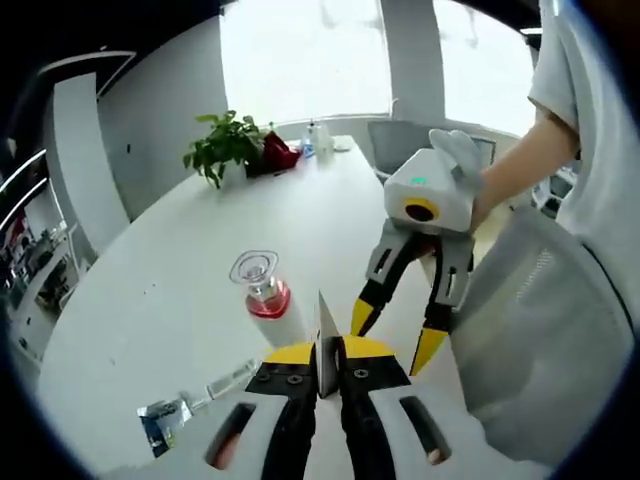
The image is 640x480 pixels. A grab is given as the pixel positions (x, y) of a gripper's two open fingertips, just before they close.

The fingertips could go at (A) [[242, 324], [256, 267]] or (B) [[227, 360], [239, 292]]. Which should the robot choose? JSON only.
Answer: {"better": "A", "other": "slips"}

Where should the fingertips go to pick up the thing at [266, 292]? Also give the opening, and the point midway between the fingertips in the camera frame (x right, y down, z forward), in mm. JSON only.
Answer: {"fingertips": [[237, 307], [293, 282]], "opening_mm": 56, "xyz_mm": [-51, 49, 177]}

